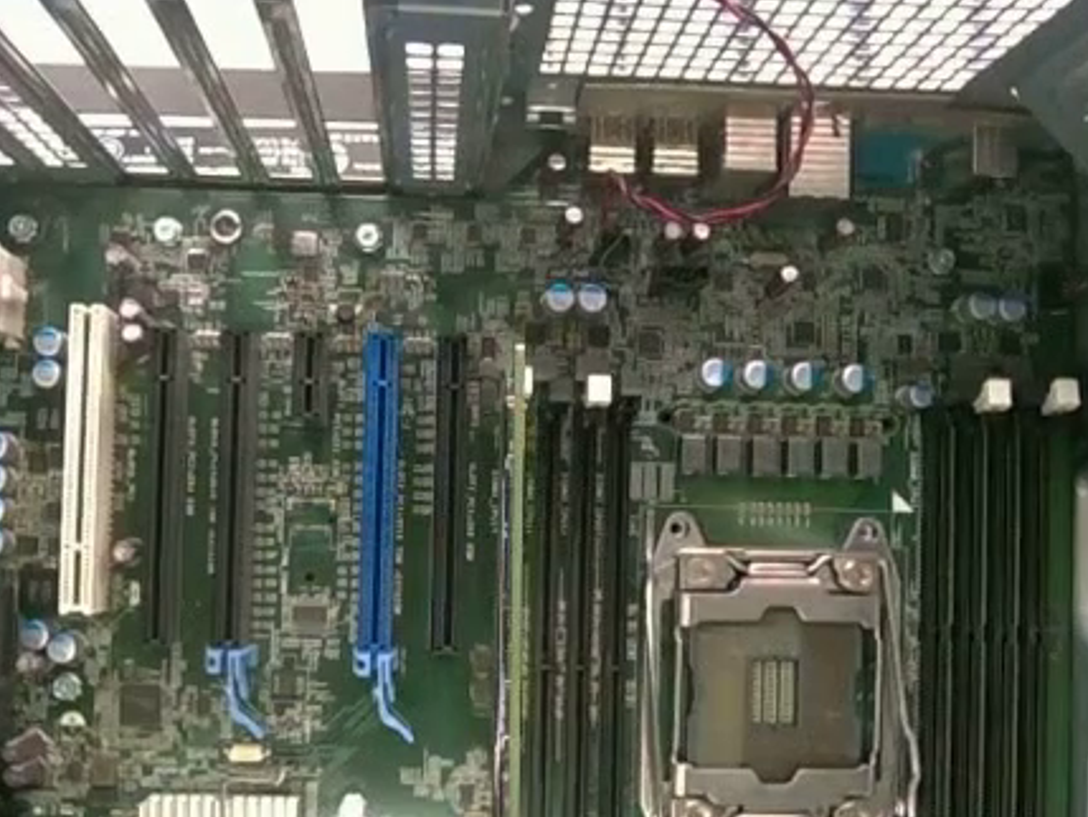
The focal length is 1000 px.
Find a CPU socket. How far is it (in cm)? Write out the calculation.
Pixel: (777, 737)
Opposite edges: (642, 691), (904, 691)
Size in pixels = 904 - 642 = 262 px
Physical size ≈ 7.8 cm
Distance = focal length · physical size / size in pixels = 1000 · 7.8 / 262 = 29.8 cm
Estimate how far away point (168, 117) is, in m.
0.246
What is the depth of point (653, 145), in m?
0.283
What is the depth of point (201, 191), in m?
0.294
